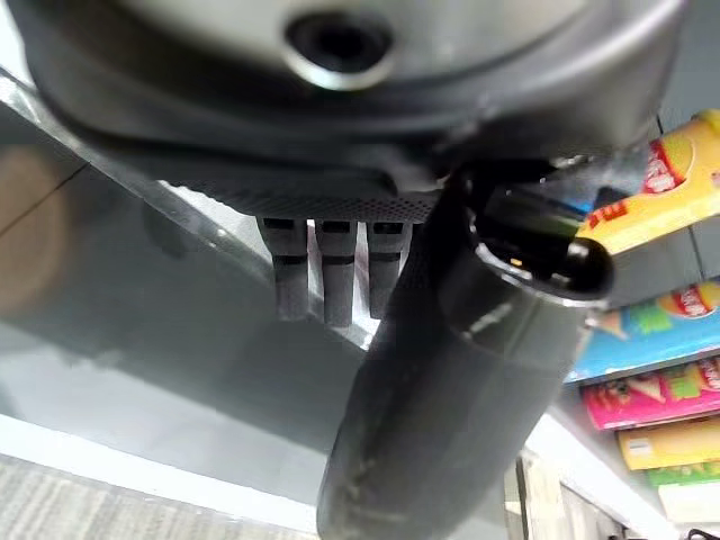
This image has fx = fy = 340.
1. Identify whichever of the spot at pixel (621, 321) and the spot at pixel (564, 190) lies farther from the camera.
The spot at pixel (621, 321)
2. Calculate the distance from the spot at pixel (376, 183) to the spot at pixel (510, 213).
0.9 inches
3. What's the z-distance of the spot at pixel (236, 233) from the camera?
6.0 inches
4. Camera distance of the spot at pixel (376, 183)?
2.4 inches
